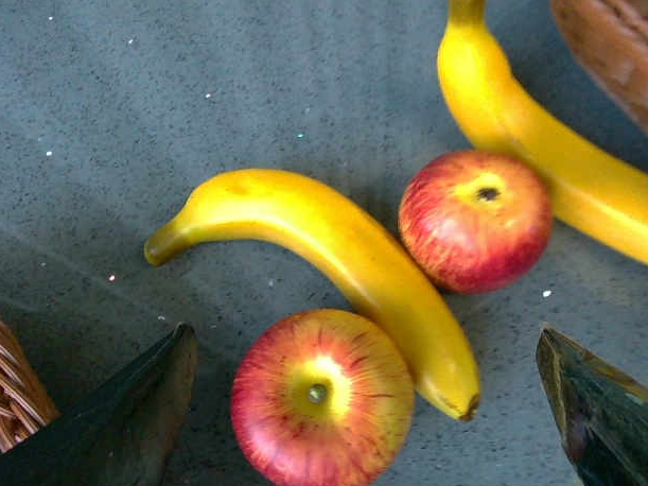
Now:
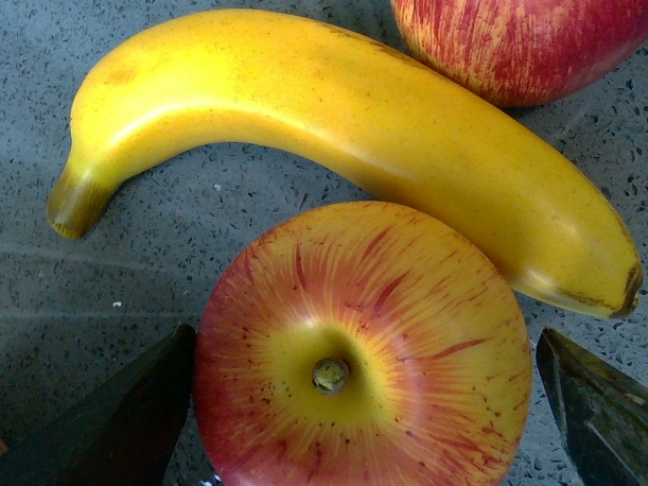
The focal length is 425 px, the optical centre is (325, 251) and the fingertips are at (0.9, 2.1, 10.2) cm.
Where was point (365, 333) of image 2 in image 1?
[342, 377]
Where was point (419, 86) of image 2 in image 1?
[400, 265]
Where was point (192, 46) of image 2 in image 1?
[287, 192]
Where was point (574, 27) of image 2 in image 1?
[475, 269]
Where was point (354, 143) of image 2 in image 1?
[357, 281]
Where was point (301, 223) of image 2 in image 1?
[324, 314]
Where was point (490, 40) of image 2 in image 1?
[439, 259]
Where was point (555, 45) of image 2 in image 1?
[466, 273]
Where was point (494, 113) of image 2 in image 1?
[432, 292]
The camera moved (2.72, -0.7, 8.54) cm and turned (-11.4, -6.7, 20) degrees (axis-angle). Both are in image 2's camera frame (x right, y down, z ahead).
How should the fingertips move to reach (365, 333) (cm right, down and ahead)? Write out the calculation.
In image 1: (342, 377)
Lens distortion: small
With the camera's turn undone = (342, 377) rotated by (11.4, 6.7, -20) degrees = (417, 270)
Shift in y = 270 - 333 = -63 px
Pixels from centre = 270 - 251 = 19 px
Depth = (focal length × move down - pixels from centre × move ahead) / shift = (425 × (-0.7) - 19 × 8.54) / (-63) = (-297.5 - 162.26) / (-63) = -459.76 / (-63) = 7.3 cm
Right of the camera = (x - centre x) × depth / focal length = (365 - 325) × 7.3 / 425 = 0.7 cm
Down from the camera = (y - centre y) × depth / focal length = (333 - 251) × 7.3 / 425 = 1.4 cm
From the fingertips = (right, down, depth) - fingertips = (0.7, 1.4, 7.3) - (0.9, 2.1, 10.2) = (-0.2, -0.7, -2.9) cm
Between the fingers? no
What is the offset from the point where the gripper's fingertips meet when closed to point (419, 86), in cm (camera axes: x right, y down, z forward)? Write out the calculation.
In image 1: (400, 265)
Lens distortion: small
With the camera's turn undone = (400, 265) rotated by (11.4, 6.7, -20) degrees = (439, 144)
Shift in y = 144 - 86 = 58 px
Pixels from centre = 144 - 251 = -107 px
Depth = (focal length × move down - pixels from centre × move ahead) / shift = (425 × (-0.7) - (-107) × 8.54) / 58 = (-297.5 - (-913.78)) / 58 = 616.28 / 58 = 10.6 cm
Right of the camera = (x - centre x) × depth / focal length = (419 - 325) × 10.6 / 425 = 2.3 cm
Down from the camera = (y - centre y) × depth / focal length = (86 - 251) × 10.6 / 425 = -4.1 cm
From the fingertips = (right, down, depth) - fingertips = (2.3, -4.1, 10.6) - (0.9, 2.1, 10.2) = (1.4, -6.2, 0.4) cm
Between the fingers? no
